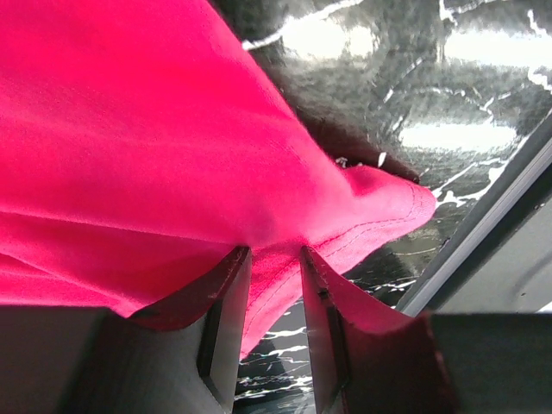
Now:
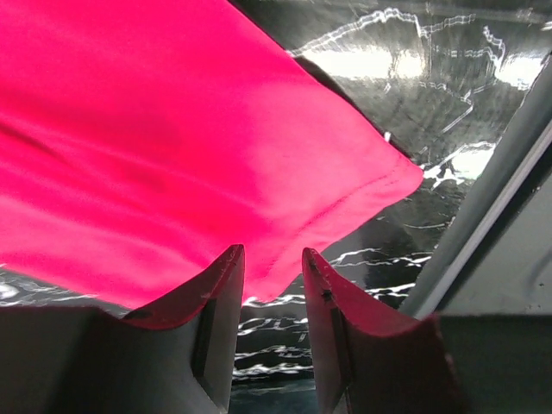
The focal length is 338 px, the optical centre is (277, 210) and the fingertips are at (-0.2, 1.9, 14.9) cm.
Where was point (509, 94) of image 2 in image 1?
[539, 100]
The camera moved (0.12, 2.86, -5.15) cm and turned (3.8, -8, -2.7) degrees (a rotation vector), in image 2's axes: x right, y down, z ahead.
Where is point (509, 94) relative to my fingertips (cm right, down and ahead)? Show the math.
In image 1: (539, 100)
Lens distortion: small
With the camera's turn undone = (539, 100) rotated by (-3.8, 8, 2.7) degrees = (623, 126)
Shift in x = 623 - 509 = 114 px
Pixels from centre = 623 - 277 = 346 px
Depth = (focal length × move right - pixels from centre × move ahead) / shift = (338 × 0.12 - 346 × (-5.15)) / 114 = (40.56 - (-1781.9)) / 114 = 1822.46 / 114 = 16.0 cm
Right of the camera ≈ 11.2 cm
Down from the camera ≈ -5.6 cm
From the fingertips = (right, down, depth) - fingertips = (11.2, -5.6, 16.0) - (-0.2, 1.9, 14.9) = (11.4, -7.5, 1.1) cm
Is that point where the fingertips would close? no
